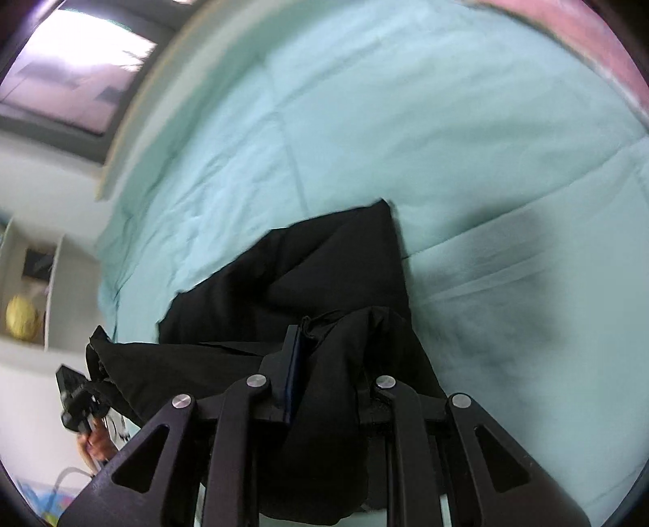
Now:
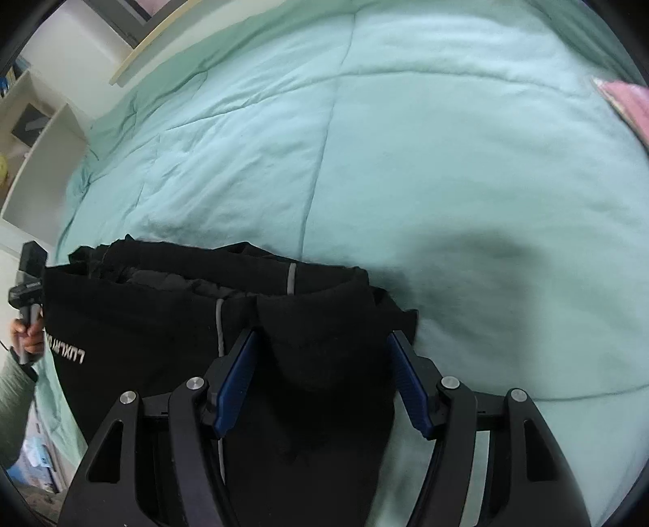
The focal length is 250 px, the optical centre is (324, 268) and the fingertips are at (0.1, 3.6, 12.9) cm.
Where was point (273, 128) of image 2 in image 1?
[255, 162]
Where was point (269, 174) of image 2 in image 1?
[266, 191]
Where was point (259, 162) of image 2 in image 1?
[257, 188]
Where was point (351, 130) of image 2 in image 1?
[306, 138]
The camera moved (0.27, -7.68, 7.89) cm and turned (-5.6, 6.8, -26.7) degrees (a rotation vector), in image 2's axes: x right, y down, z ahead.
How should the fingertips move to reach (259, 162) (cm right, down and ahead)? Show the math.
Same point in image 1: (257, 188)
Lens distortion: small
With the camera's turn undone = (257, 188) rotated by (5.6, -6.8, 26.7) degrees = (274, 127)
Disparity in y = 127 - 162 = -35 px
Pixels from centre = 127 - 268 = -141 px
Depth = (focal length * move down - pixels from centre * move ahead) / disparity = (250 * (-7.68) - (-141) * 7.89) / (-35) = (-1920 - (-1112.49)) / (-35) = -807.51 / (-35) = 23.1 cm
Right of the camera ~ -6.5 cm
Down from the camera ~ -10.8 cm
From the fingertips = (right, down, depth) - fingertips = (-6.5, -10.8, 23.1) - (0.1, 3.6, 12.9) = (-6.6, -14.4, 10.2) cm
Between the fingers? no
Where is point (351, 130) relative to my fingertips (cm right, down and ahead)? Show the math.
Same point in image 1: (306, 138)
Lens distortion: too large to triangulate
Depth by eye ~ 18.9 cm
Right of the camera ~ 2.3 cm
Down from the camera ~ -11.8 cm
From the fingertips = (right, down, depth) - fingertips = (2.3, -11.8, 18.9) - (0.1, 3.6, 12.9) = (2.2, -15.4, 6.0) cm
Between the fingers? no
